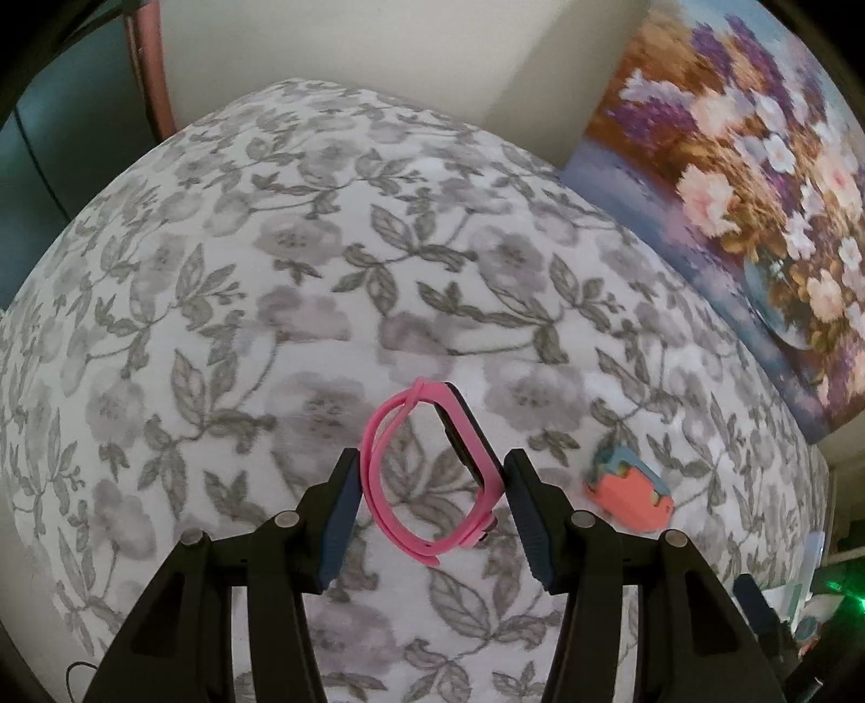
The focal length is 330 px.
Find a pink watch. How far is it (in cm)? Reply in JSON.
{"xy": [464, 433], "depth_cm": 12.3}
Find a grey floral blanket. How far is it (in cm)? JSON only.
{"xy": [323, 245], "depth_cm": 22.8}
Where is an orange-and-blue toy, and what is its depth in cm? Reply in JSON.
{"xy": [626, 486], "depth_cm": 17.2}
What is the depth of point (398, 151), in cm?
28.9
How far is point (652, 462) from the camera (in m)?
0.20
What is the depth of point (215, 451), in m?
0.16
